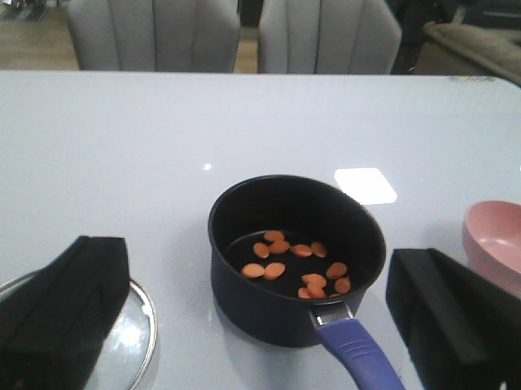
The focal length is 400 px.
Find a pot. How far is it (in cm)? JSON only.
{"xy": [303, 207], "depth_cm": 45.8}
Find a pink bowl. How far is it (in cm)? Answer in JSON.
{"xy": [492, 221], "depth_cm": 50.2}
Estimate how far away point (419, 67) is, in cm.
184.0
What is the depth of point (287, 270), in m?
0.444
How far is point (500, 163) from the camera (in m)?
0.698
